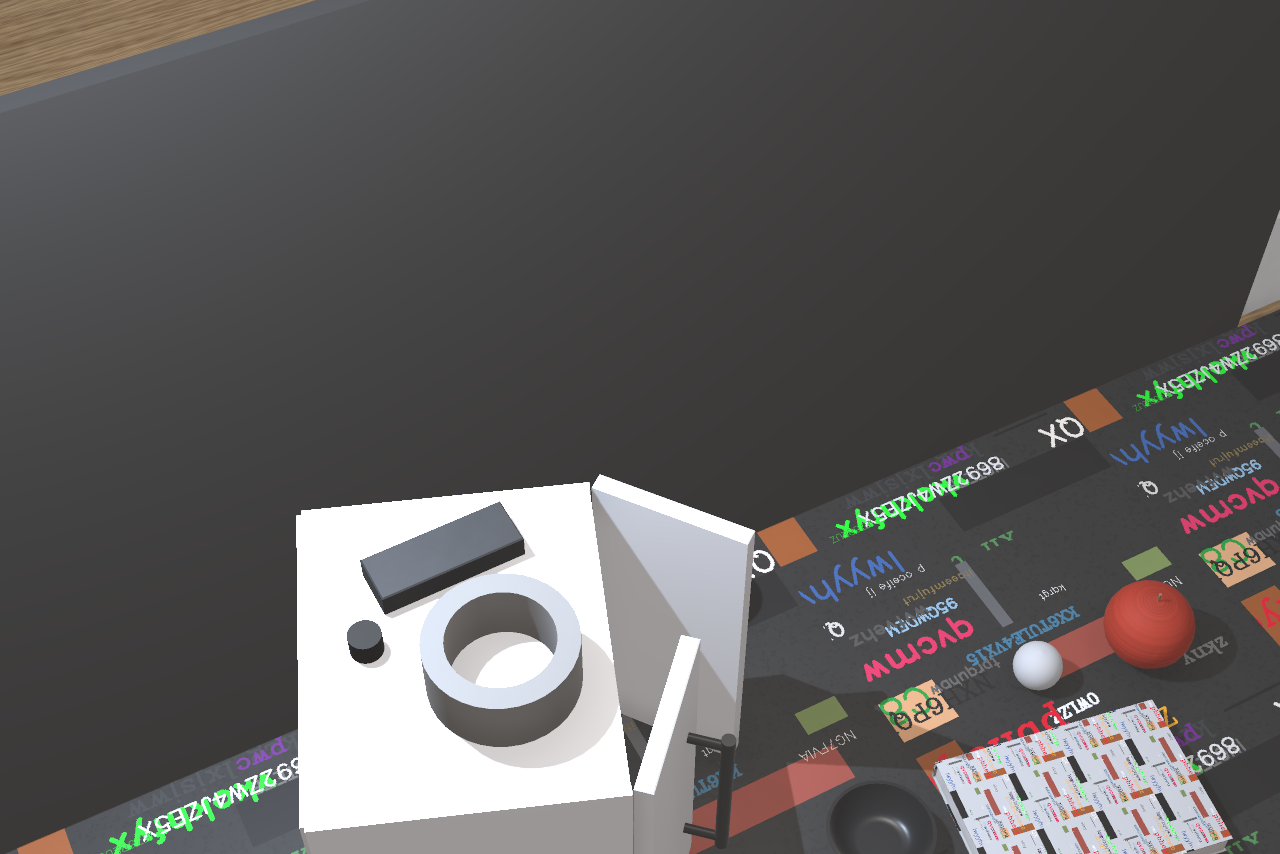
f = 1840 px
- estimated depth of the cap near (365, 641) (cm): 126
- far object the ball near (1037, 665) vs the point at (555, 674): ball near (1037, 665)
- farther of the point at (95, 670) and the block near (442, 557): point at (95, 670)
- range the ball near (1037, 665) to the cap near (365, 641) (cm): 63
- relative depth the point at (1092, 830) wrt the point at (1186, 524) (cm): -23
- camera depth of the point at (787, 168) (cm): 190
